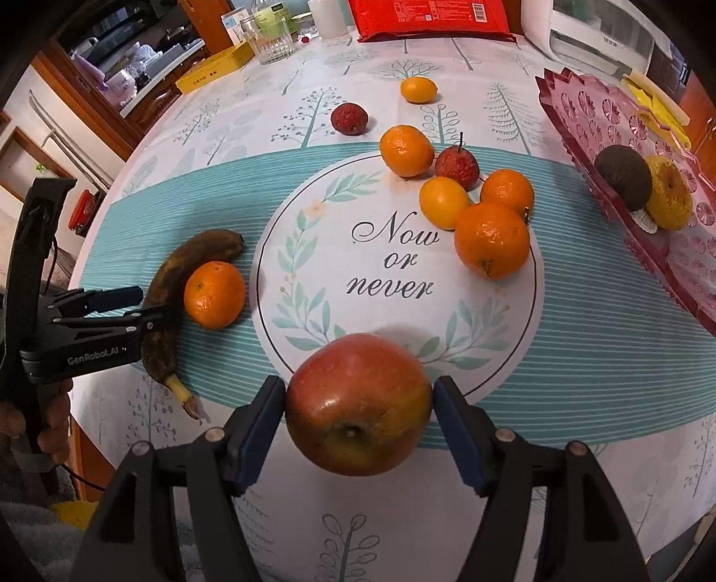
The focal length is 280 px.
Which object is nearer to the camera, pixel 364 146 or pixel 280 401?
pixel 280 401

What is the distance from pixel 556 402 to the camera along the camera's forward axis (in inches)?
4.93

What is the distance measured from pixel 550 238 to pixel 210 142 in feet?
1.261

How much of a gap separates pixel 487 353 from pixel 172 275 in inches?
8.85

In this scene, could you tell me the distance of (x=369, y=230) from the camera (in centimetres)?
18.1

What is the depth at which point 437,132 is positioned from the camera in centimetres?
20.0

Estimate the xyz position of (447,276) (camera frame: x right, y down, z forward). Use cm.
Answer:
(5.4, -2.0, 16.1)

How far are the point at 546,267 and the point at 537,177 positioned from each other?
86 millimetres

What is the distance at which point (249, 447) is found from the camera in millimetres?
73

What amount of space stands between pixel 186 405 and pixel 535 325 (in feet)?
0.790

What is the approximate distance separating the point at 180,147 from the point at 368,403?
428 mm

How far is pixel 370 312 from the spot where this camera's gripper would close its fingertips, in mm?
49

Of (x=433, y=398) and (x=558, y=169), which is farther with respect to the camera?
(x=558, y=169)

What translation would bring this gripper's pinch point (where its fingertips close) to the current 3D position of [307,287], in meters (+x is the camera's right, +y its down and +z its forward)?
(-0.035, -0.050, 0.047)

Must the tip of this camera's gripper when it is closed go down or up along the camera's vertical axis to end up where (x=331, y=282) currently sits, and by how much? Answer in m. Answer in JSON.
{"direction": "up", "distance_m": 0.053}

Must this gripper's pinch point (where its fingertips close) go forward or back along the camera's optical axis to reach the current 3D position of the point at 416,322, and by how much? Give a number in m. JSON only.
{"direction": "forward", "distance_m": 0.028}

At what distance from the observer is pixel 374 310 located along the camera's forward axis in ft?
0.538

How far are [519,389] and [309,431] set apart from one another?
0.386 ft

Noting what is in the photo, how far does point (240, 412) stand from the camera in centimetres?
8.8

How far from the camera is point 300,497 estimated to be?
137mm

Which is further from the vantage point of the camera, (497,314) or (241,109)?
(241,109)

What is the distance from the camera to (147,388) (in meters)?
0.181

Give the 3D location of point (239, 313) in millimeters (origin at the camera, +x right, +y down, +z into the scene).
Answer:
(-80, 3, 172)

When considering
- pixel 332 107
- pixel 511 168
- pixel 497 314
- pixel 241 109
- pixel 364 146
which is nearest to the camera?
pixel 497 314

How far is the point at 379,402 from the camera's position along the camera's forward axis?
95 mm

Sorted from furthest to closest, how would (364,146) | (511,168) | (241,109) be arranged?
(241,109), (364,146), (511,168)

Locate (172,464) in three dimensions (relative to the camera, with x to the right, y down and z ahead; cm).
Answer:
(-5.9, 4.9, 6.0)
